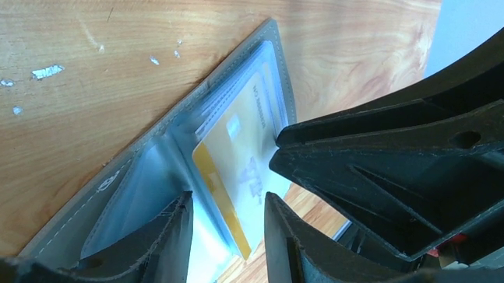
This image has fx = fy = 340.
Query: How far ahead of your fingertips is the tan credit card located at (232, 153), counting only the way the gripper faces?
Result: 18 millimetres in the pointing direction.
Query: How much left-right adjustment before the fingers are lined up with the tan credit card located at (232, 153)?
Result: About 2 millimetres to the right.
